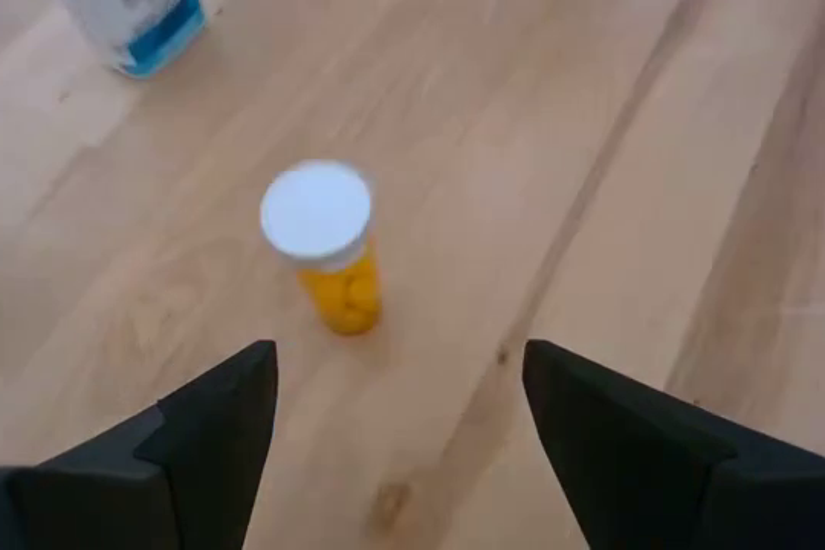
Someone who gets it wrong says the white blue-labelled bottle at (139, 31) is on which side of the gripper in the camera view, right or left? Right.
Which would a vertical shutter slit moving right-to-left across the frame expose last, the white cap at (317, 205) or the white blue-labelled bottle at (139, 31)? The white blue-labelled bottle.
